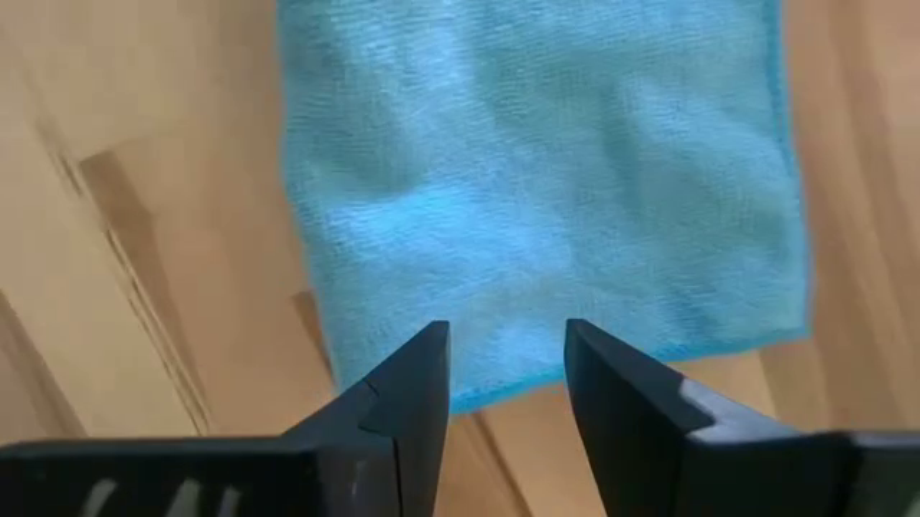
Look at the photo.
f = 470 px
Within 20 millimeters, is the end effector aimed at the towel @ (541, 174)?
no

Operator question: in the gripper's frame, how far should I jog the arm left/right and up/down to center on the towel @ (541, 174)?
Move the gripper 12 millimeters to the right and 31 millimeters up.

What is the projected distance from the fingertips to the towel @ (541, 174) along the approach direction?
It's 43 millimeters.

